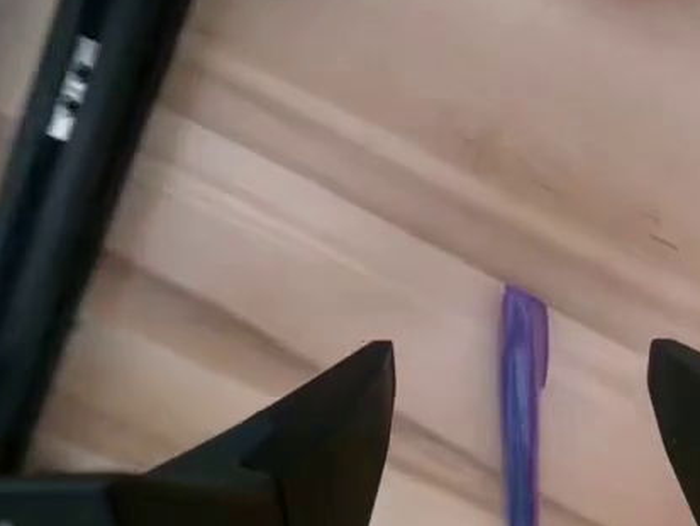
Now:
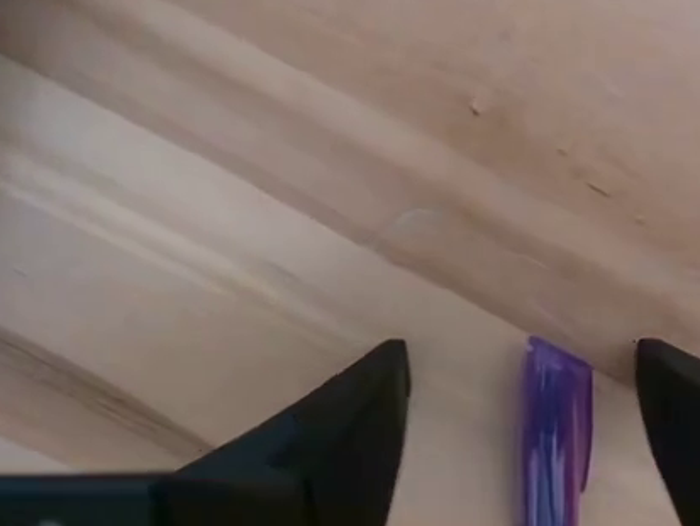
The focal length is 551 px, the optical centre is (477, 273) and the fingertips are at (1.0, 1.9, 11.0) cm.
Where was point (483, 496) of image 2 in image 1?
[476, 390]
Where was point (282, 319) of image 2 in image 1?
[348, 274]
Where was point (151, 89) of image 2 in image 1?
[267, 131]
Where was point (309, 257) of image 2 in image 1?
[364, 234]
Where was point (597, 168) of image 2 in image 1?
[549, 175]
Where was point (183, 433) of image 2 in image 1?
[293, 352]
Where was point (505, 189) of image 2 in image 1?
[488, 189]
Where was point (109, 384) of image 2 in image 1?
[238, 316]
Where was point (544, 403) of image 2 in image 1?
[515, 330]
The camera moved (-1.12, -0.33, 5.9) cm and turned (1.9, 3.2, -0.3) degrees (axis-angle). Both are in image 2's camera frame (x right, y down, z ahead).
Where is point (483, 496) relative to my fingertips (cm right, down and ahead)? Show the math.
Match in image 1: (476, 390)
Lens distortion: small
Corrected for the turn = (476, 390) rotated by (-1.9, -3.2, 0.3) degrees = (444, 409)
Shift in y = 409 − 496 = -87 px
Pixels from centre = 409 − 273 = 136 px
Depth = (focal length × move down − pixels from centre × move ahead) / shift = (551 × (-0.33) − 136 × 5.9) / (-87) = (-181.83 − 802.4) / (-87) = -984.23 / (-87) = 11.3 cm
Right of the camera = (x − centre x) × depth / focal length = (483 − 477) × 11.3 / 551 = 0.1 cm
Down from the camera = (y − centre y) × depth / focal length = (496 − 273) × 11.3 / 551 = 4.6 cm
Offset = (right, down, depth) − fingertips = (0.1, 4.6, 11.3) − (1.0, 1.9, 11.0) = (-0.9, 2.7, 0.3) cm
Between the fingers? no
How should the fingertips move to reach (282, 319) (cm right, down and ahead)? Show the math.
Match in image 1: (348, 274)
Lens distortion: small
Corrected for the turn = (348, 274) rotated by (-1.9, -3.2, 0.3) degrees = (315, 292)
Shift in x = 315 − 282 = 33 px
Pixels from centre = 315 − 477 = -162 px
Depth = (focal length × move right − pixels from centre × move ahead) / shift = (551 × (-1.12) − (-162) × 5.9) / 33 = (-617.12 − (-955.8)) / 33 = 338.68 / 33 = 10.3 cm
Right of the camera = (x − centre x) × depth / focal length = (282 − 477) × 10.3 / 551 = -3.6 cm
Down from the camera = (y − centre y) × depth / focal length = (319 − 273) × 10.3 / 551 = 0.9 cm
Offset = (right, down, depth) − fingertips = (-3.6, 0.9, 10.3) − (1.0, 1.9, 11.0) = (-4.6, -1.0, -0.7) cm
Between the fingers? maybe
